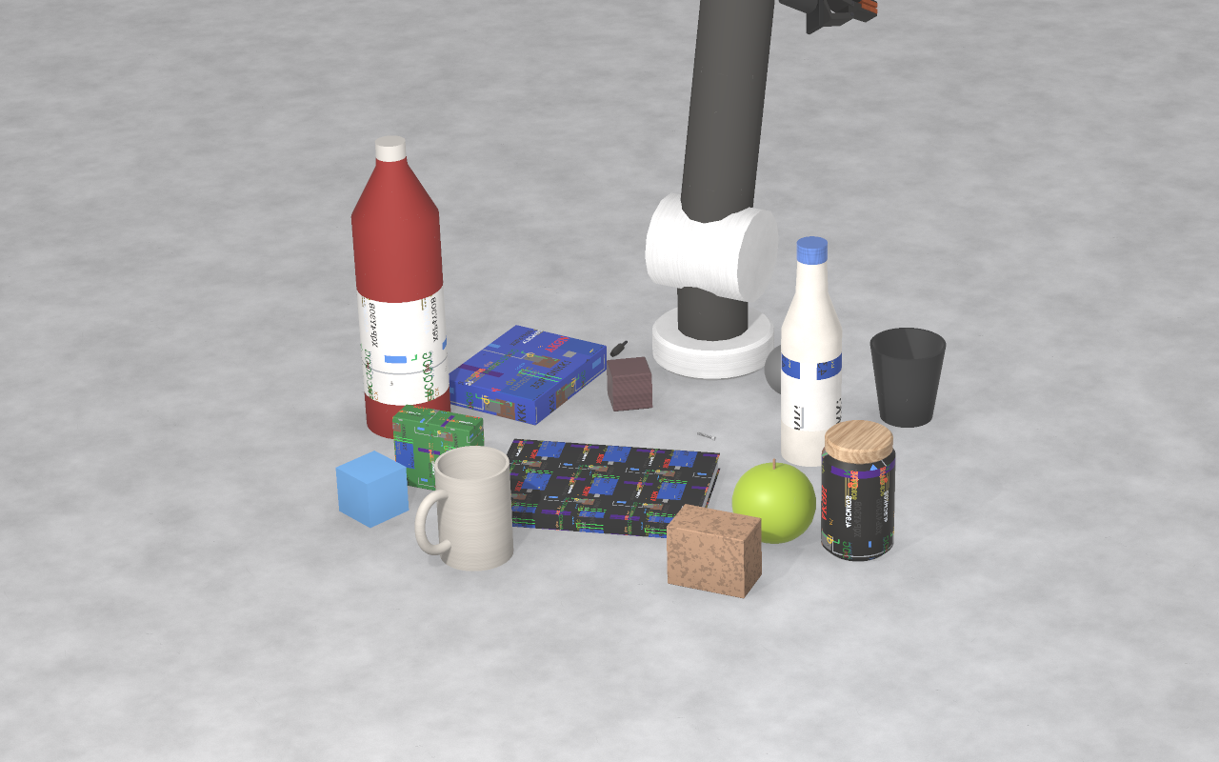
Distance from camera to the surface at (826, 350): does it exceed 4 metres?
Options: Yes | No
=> No
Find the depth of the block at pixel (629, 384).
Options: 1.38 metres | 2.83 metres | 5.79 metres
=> 2.83 metres
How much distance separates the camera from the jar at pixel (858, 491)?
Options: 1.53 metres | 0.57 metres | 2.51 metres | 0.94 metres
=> 2.51 metres
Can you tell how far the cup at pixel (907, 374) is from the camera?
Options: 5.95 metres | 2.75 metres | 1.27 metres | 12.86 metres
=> 2.75 metres
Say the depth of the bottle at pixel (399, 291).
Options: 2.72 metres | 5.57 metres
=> 2.72 metres
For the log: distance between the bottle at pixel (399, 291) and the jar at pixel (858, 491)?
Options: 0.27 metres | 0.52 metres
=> 0.52 metres
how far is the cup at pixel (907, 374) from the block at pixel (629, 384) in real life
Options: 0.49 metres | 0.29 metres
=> 0.29 metres
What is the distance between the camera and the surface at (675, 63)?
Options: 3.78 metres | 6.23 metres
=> 3.78 metres
